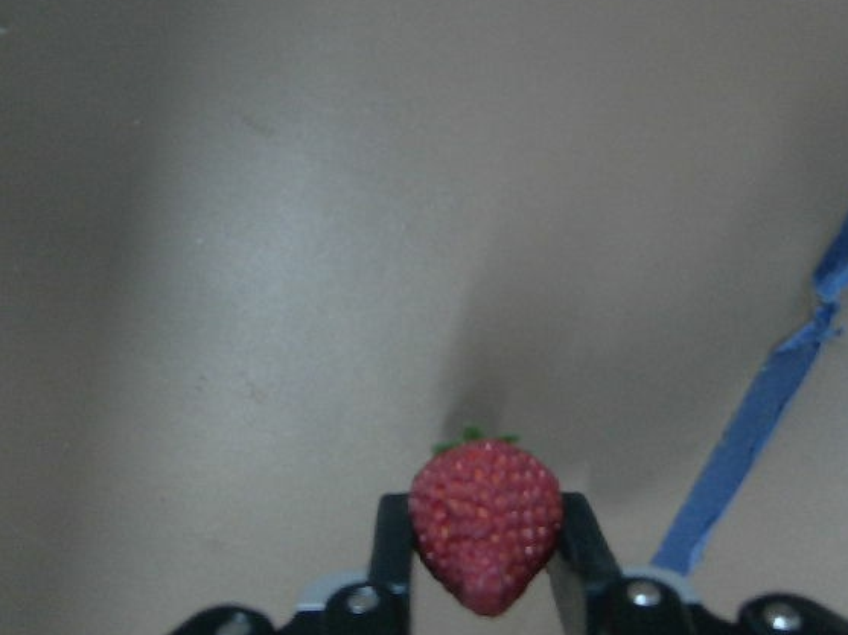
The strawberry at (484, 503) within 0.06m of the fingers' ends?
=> Yep.
